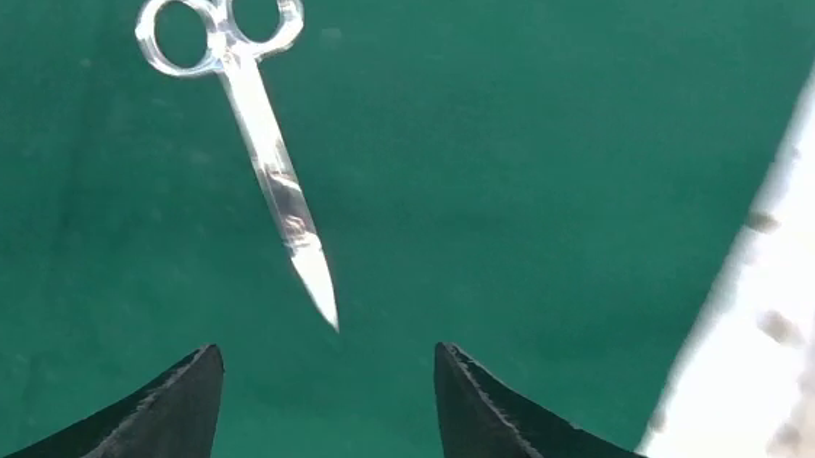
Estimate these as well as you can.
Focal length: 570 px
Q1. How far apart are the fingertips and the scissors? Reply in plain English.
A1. The scissors sits 0.114 m from the gripper's fingertips.

